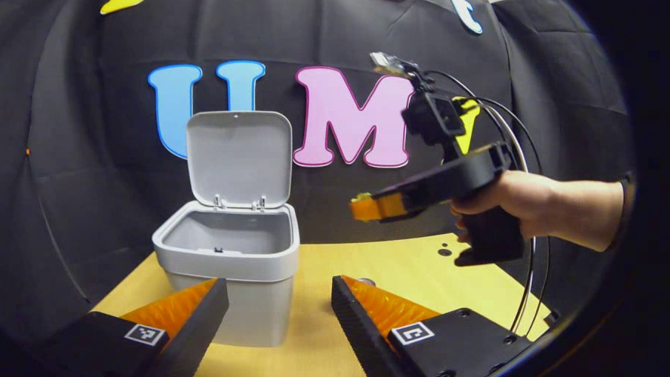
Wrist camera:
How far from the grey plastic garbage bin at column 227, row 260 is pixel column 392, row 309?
207 millimeters.
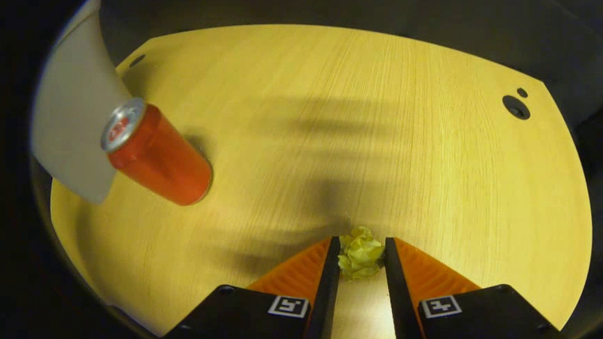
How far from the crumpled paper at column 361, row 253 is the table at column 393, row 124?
170 millimeters.
